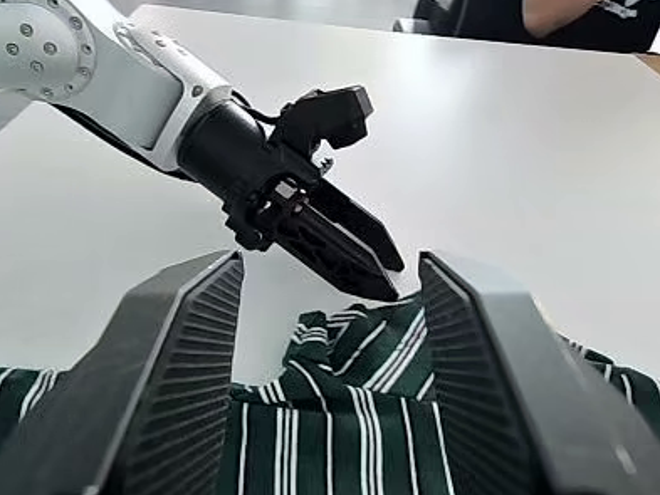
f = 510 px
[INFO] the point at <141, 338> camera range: 67 mm.
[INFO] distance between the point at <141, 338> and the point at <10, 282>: 269 mm.
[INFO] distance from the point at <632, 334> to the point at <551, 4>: 798 mm.
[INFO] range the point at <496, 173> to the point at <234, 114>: 253 mm.
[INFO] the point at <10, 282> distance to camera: 289 mm.
